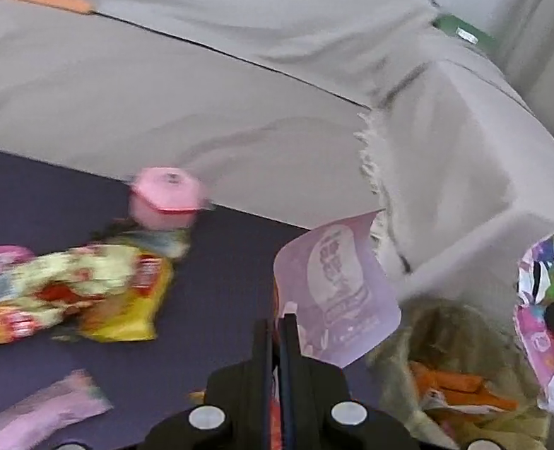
Point (401, 359) lies at roughly 372 mm from the camera.
Between point (487, 262) and point (250, 163), the one that comes first in depth is point (487, 262).
The estimated depth of point (512, 208) from the camera is 406 mm.
The depth of point (161, 102) is 619 mm.
Of point (475, 283) and point (16, 216), nearest the camera position is point (16, 216).
